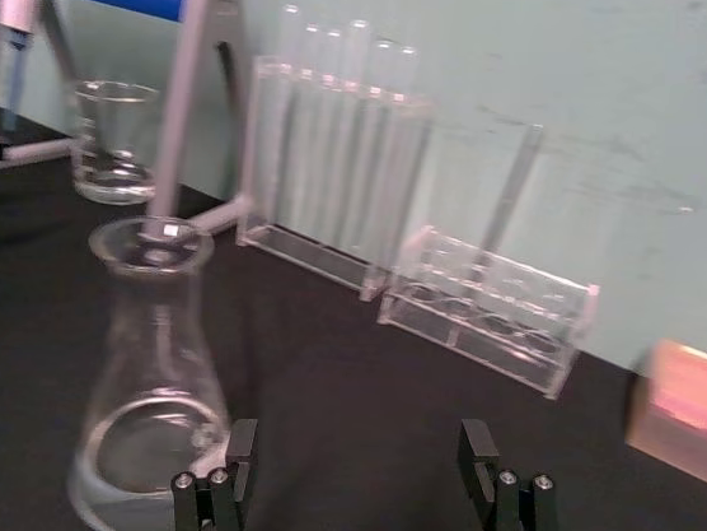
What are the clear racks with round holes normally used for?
Holding test tubes upright
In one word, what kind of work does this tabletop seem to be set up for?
Chemistry
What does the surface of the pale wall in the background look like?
It is mostly smooth with a few faint dark scuffs and smudges.
Tell me which of the flask @ <148, 366> and the spot at <32, 301> sits nearer to the lens. Answer in a sentence.
The nearer to the camera, of the flask @ <148, 366> and the spot at <32, 301>, is the flask @ <148, 366>.
